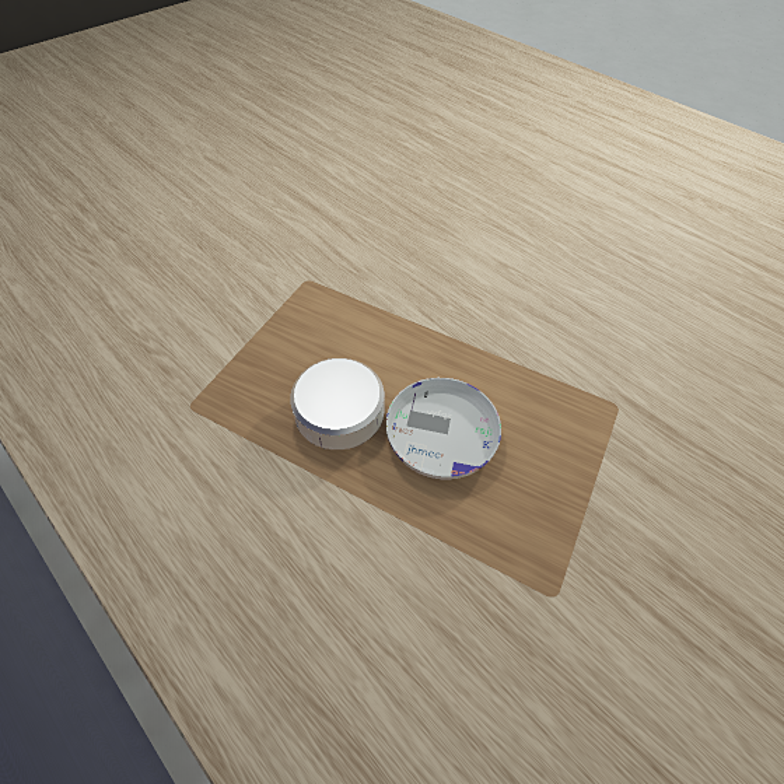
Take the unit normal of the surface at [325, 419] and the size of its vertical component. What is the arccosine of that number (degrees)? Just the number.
1
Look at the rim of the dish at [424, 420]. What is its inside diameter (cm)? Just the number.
10
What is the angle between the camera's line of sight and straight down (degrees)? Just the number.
35
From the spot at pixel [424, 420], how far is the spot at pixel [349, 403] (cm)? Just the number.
8
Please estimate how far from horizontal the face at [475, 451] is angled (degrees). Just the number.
1
